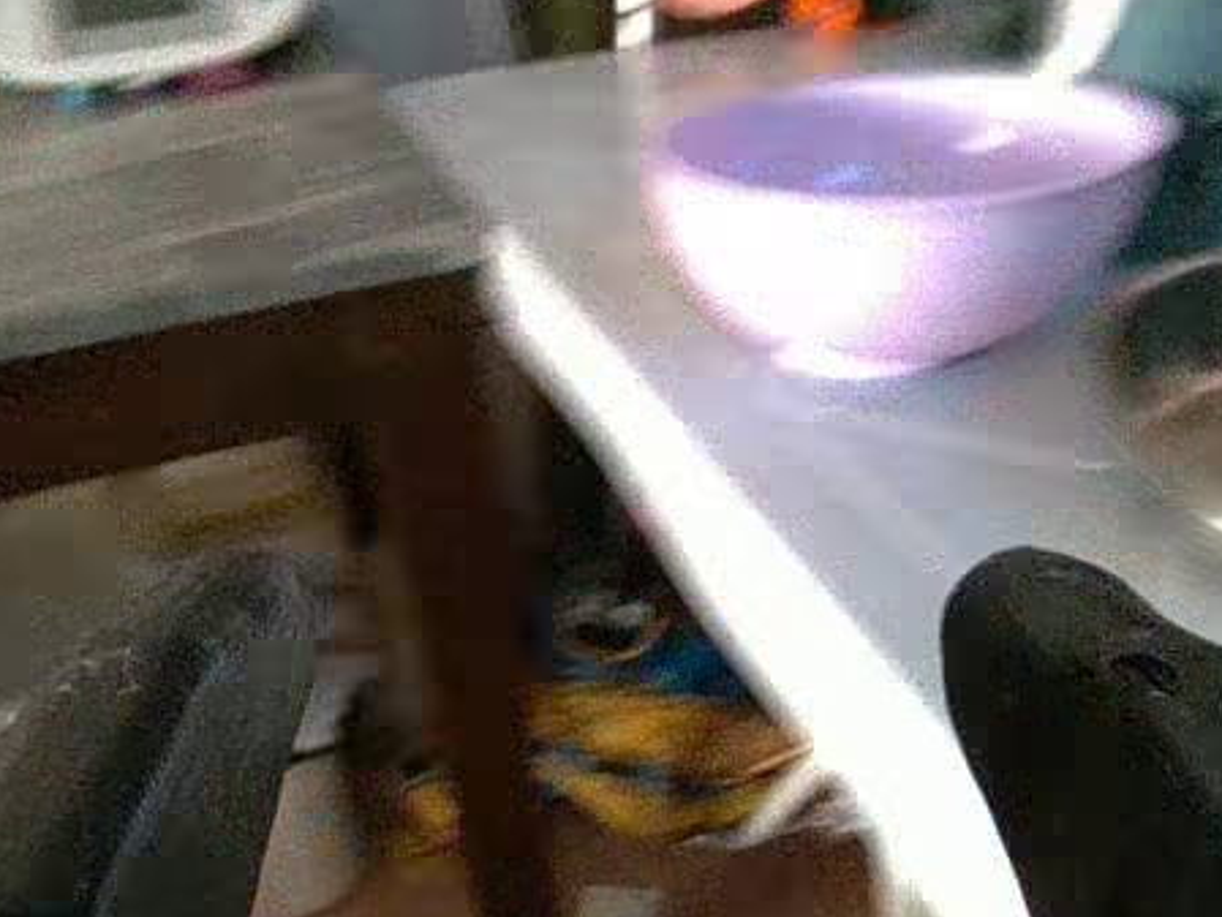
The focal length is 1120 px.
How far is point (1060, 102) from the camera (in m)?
0.345
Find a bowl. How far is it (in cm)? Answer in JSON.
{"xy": [874, 224], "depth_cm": 27.2}
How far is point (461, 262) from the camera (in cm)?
49.1
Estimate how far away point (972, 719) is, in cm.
9.5
